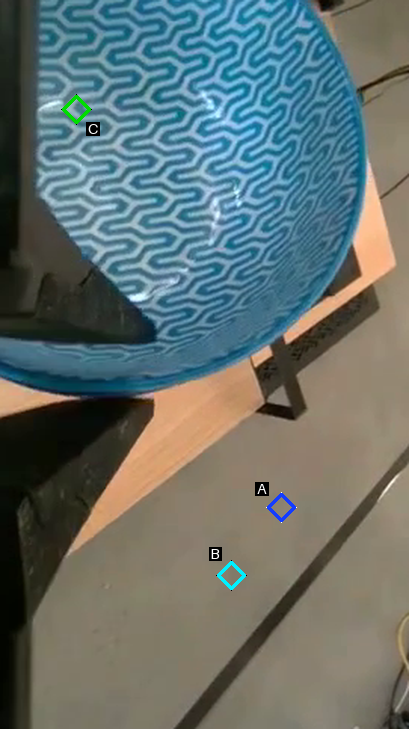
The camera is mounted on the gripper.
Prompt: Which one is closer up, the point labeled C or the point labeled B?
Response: The nearer one is the point labeled C.

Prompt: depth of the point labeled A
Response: That's 1.69 m.

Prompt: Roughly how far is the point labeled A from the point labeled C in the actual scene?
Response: Looks like 1.68 m.

